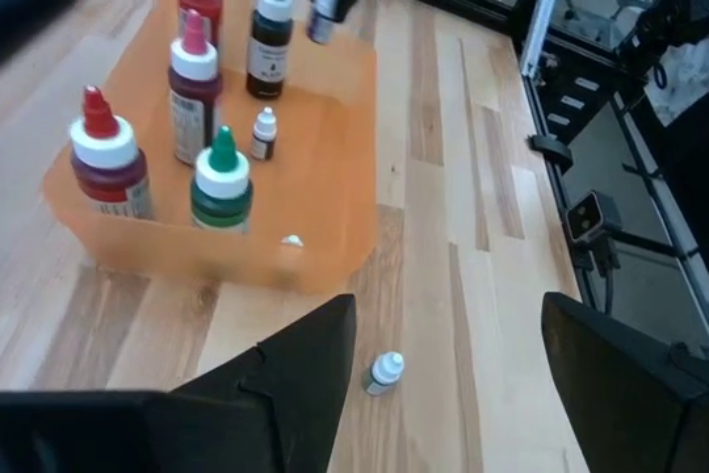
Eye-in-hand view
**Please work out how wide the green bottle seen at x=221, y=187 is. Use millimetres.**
29

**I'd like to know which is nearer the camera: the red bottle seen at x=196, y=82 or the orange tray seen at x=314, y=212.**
red bottle

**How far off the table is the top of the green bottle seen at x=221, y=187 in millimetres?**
113

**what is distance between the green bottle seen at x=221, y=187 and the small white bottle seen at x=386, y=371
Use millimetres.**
146

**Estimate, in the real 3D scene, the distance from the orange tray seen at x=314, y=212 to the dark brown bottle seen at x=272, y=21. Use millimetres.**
163

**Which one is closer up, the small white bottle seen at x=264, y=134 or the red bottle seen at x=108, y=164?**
red bottle

